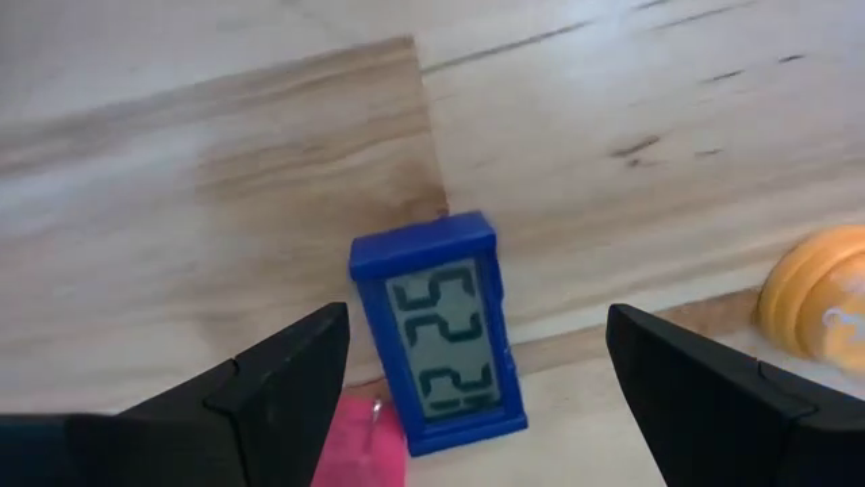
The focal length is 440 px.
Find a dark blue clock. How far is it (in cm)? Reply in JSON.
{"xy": [439, 337], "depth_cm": 10.7}
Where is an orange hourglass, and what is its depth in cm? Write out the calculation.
Location: (818, 292)
Opposite edges: (808, 237), (808, 359)
Size in the image = 359 - 237 = 122 px
Real size ~ 3.6 cm
Depth = focal length * real size / size in the image = 440 * 3.6 / 122 = 13.0 cm
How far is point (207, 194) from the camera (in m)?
0.105
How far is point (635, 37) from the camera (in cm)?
10.1
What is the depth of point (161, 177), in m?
0.103
